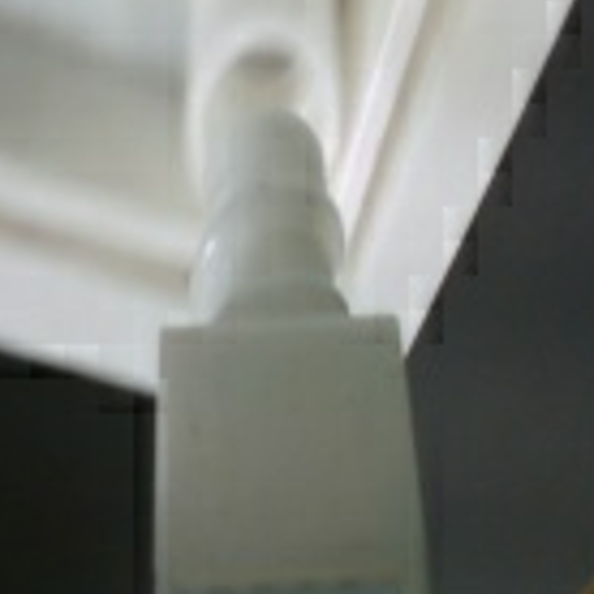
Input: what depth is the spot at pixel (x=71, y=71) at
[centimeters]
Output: Roughly 16.6 cm from the viewpoint.
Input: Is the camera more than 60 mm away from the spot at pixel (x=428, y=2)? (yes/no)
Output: yes
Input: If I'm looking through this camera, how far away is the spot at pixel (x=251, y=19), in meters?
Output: Looks like 0.122 m.
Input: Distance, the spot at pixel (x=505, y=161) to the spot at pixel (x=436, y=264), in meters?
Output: Roughly 0.041 m in a straight line.
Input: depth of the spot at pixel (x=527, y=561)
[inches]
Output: The spot at pixel (x=527, y=561) sits about 11.8 in away.
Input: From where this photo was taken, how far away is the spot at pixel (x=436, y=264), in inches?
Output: I'd say 6.7 in.
